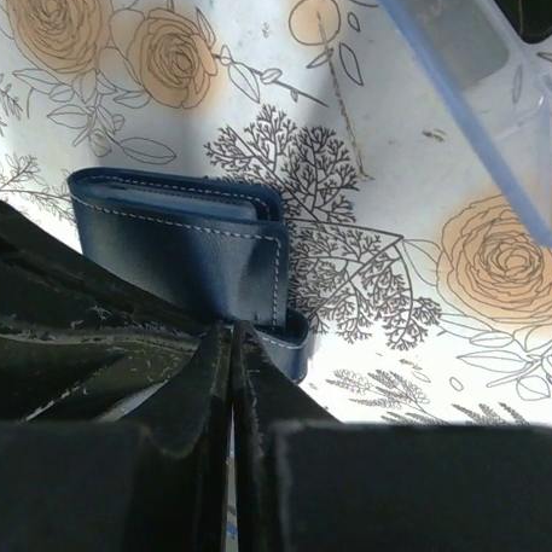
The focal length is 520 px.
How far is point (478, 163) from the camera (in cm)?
12.3
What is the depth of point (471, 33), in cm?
11.0
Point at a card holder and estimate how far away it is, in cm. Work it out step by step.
Location: (182, 232)
Edge pixels: (171, 301), (241, 183)
Apparent span = √((241 − 171)² + (301 − 183)²) = 137 px
True span ≈ 4.0 cm
Depth = focal length × true span ÷ apparent span = 520 × 4.0 ÷ 137 = 15.2 cm
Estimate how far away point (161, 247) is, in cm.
14.4
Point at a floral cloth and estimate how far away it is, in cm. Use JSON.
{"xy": [243, 75], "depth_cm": 13.8}
